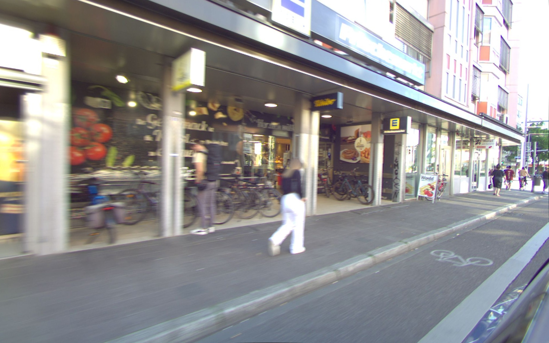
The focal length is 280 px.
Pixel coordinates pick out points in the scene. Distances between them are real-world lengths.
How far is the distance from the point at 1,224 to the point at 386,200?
413 inches

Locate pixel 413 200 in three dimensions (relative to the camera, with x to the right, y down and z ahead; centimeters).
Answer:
(536, 116, 1066)

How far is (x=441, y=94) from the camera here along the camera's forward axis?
35.7 feet

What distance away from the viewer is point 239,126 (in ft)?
30.2

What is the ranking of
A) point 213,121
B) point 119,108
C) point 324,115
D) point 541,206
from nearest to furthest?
point 119,108 → point 213,121 → point 324,115 → point 541,206

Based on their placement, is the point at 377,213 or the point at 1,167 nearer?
the point at 1,167

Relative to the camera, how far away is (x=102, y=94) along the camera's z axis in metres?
6.76

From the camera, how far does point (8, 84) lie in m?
3.48

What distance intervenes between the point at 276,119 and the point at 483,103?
514 inches

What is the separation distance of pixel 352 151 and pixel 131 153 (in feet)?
27.6

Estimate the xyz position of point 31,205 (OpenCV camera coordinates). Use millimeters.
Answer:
(-3182, 474, 3782)

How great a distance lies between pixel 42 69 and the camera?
12.3 feet

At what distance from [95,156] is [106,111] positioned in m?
1.07

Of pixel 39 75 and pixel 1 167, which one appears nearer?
pixel 39 75

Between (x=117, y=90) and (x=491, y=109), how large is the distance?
18.4m

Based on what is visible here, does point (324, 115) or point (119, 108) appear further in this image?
point (324, 115)

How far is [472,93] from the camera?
15.5 meters

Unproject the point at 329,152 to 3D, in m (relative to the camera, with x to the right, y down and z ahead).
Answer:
(2.60, -0.66, 12.50)

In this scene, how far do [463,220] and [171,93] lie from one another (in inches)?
309

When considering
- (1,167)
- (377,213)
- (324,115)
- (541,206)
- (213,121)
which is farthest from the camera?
(541,206)

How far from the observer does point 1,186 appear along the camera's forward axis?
14.5 feet

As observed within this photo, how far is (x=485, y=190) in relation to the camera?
15.9 m

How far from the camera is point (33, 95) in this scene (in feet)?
12.3
